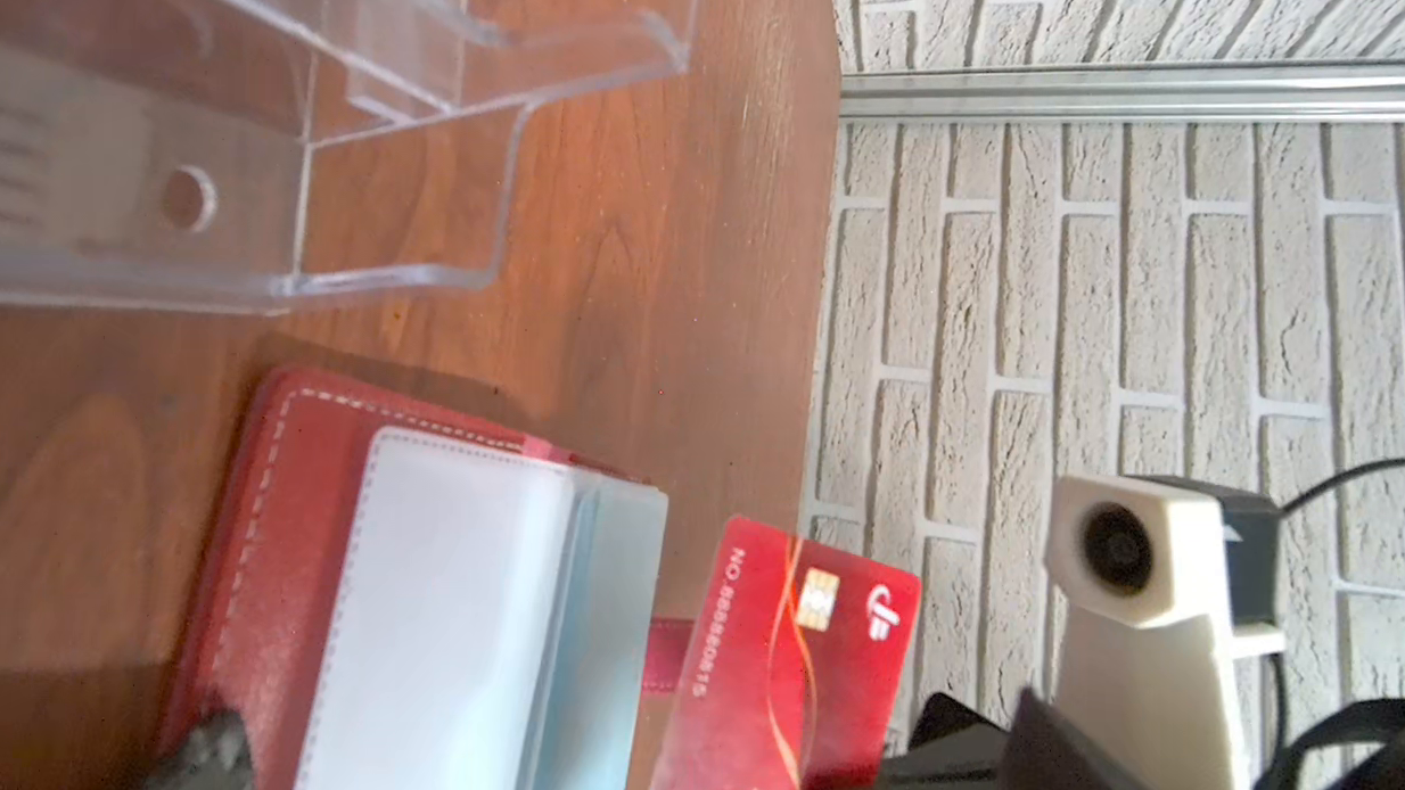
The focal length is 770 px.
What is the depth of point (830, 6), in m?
0.605
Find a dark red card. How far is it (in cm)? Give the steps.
Location: (790, 676)
Endpoints: (664, 735), (863, 787)
Size in the image = sqrt((863 - 664)**2 + (787 - 735)**2) = 206 px
True size ~ 4.3 cm
Distance = focal length * true size / size in the image = 770 * 4.3 / 206 = 16.1 cm
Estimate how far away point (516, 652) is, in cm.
14.9
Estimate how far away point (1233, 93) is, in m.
0.636
